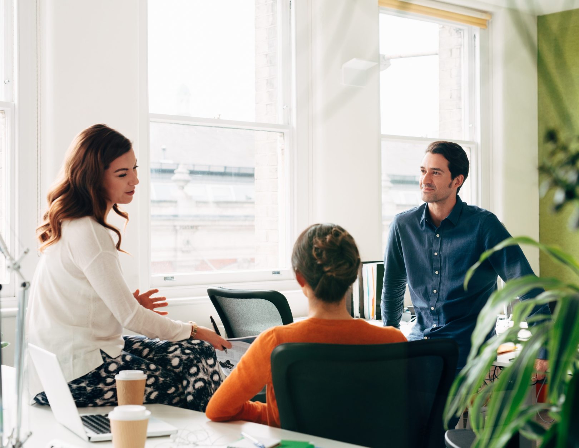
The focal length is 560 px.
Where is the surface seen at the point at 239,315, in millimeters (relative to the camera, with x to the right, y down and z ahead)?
(-207, 378, 2312)

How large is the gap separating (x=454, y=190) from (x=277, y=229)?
1529 mm

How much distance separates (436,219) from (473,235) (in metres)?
0.20

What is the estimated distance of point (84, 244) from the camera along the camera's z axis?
1596 mm

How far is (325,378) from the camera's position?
1.04 meters

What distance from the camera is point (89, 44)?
2.67m

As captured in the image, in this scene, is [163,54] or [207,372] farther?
[163,54]

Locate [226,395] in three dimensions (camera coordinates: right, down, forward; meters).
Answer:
(-0.14, 0.38, 1.22)

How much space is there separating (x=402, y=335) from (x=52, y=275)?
1.01 m

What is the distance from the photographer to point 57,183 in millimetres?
1727

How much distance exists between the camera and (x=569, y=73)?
0.46 metres

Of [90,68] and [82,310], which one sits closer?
[82,310]

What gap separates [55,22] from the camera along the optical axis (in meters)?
2.59

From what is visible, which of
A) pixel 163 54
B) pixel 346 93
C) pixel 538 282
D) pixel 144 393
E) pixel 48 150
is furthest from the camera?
pixel 163 54

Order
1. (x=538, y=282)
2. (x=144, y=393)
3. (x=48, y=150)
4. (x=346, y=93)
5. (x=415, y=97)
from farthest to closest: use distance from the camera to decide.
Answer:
(x=415, y=97)
(x=48, y=150)
(x=144, y=393)
(x=346, y=93)
(x=538, y=282)

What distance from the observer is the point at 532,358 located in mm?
543

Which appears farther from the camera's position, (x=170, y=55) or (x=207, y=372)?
(x=170, y=55)

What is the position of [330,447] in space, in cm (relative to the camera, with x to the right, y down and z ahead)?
(7, 41, 102)

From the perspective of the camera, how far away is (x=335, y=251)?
4.28 feet

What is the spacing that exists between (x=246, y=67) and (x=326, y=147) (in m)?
0.69

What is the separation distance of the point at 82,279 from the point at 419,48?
9.38ft

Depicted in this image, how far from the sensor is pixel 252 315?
225cm

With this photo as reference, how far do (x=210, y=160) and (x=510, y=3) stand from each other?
113 inches
